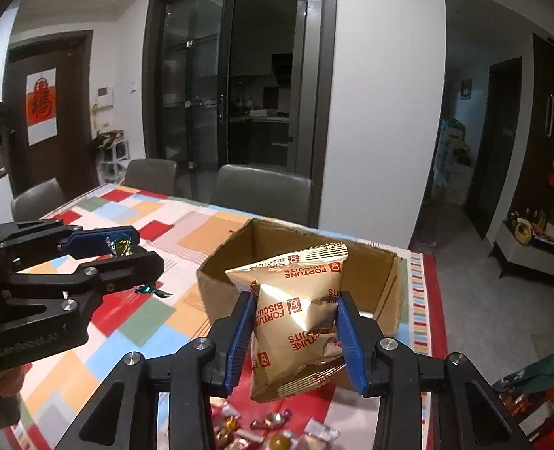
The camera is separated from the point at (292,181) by 0.75 m.
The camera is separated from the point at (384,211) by 1.34 m.
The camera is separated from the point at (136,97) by 1.67 m.
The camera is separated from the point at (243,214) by 0.74 m.
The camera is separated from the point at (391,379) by 0.06 m.
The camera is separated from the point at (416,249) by 1.51 m.
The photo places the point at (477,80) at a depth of 2.17 m.
